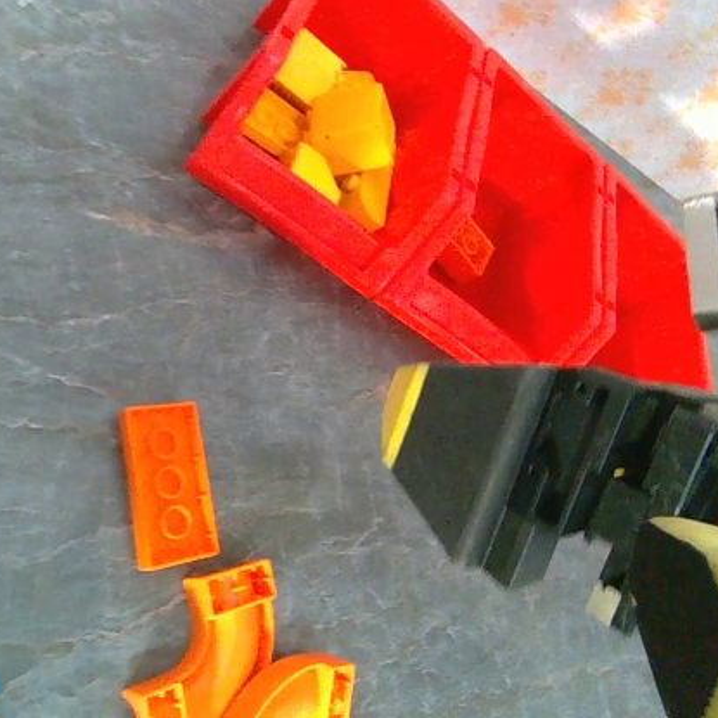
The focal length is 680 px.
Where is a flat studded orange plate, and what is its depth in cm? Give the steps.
Location: (172, 485)
Opposite edges: (160, 404), (178, 564)
Span in the image = √((178 - 160)² + (564 - 404)²) = 161 px
Real span ≈ 6.4 cm
Depth = focal length · real span / span in the image = 680 · 6.4 / 161 = 27.0 cm
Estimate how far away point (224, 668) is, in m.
0.264
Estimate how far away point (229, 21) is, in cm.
40.9
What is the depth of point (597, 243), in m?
0.418
